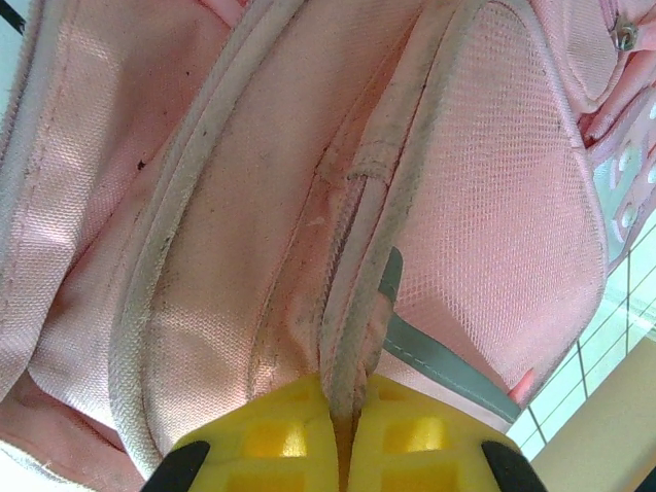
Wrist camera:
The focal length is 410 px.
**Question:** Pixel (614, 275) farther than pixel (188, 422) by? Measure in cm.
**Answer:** 34.2 centimeters.

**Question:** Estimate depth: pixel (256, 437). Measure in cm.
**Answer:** 6.9 centimeters.

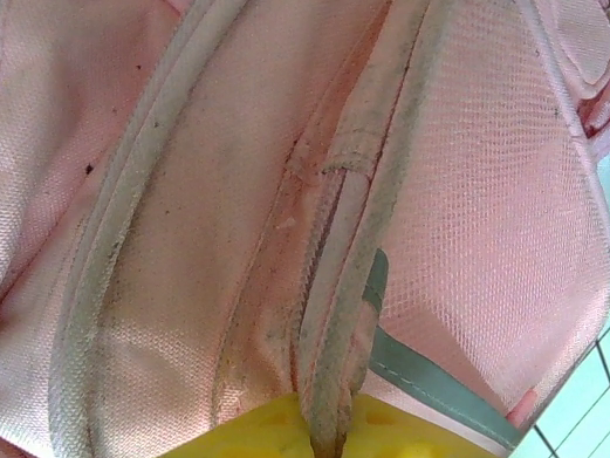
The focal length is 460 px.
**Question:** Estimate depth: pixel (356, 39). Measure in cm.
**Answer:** 15.7 centimeters.

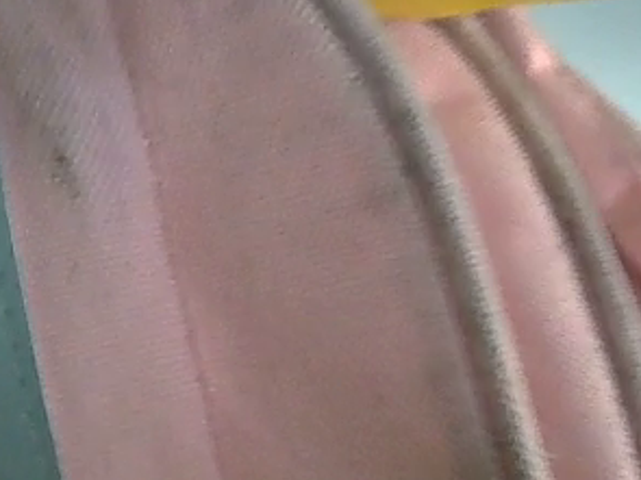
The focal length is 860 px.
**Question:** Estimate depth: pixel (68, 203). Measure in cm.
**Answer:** 10.0 centimeters.

